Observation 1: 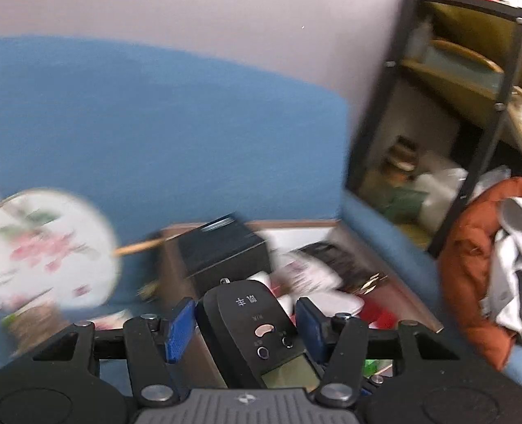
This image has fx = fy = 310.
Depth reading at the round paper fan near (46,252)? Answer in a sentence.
In this image, the depth of the round paper fan near (46,252) is roughly 304 mm.
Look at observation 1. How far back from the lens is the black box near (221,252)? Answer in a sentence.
From the lens, the black box near (221,252) is about 320 mm away.
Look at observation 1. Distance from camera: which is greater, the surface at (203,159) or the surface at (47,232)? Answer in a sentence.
Of the surface at (203,159) and the surface at (47,232), the more distant from the viewpoint is the surface at (203,159).
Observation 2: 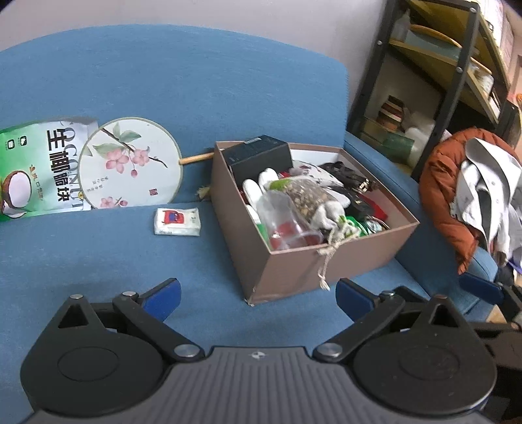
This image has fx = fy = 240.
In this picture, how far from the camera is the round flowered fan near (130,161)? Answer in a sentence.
From where the picture was taken, the round flowered fan near (130,161) is about 379 mm away.
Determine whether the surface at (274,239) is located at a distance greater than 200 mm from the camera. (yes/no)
yes
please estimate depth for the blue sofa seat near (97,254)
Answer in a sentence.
The camera sees the blue sofa seat near (97,254) at a depth of 306 mm.
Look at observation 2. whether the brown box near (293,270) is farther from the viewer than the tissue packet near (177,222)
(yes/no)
no
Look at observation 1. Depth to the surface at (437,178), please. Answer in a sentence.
The distance from the camera to the surface at (437,178) comes out to 746 mm.
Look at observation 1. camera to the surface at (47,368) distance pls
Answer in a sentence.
Relative to the camera, the surface at (47,368) sits at a depth of 55 mm.
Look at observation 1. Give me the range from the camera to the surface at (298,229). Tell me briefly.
The depth at the surface at (298,229) is 482 mm.
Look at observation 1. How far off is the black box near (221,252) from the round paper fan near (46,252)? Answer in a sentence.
The direct distance between the round paper fan near (46,252) and the black box near (221,252) works out to 222 mm.
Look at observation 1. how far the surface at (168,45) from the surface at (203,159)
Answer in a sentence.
The distance from the surface at (168,45) to the surface at (203,159) is 189 mm.
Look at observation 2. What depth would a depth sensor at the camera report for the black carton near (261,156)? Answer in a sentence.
The z-distance from the camera to the black carton near (261,156) is 352 mm.
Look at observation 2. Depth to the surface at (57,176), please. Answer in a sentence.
The surface at (57,176) appears at a camera distance of 322 mm.
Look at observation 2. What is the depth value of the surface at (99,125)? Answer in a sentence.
The z-distance from the camera to the surface at (99,125) is 323 mm.
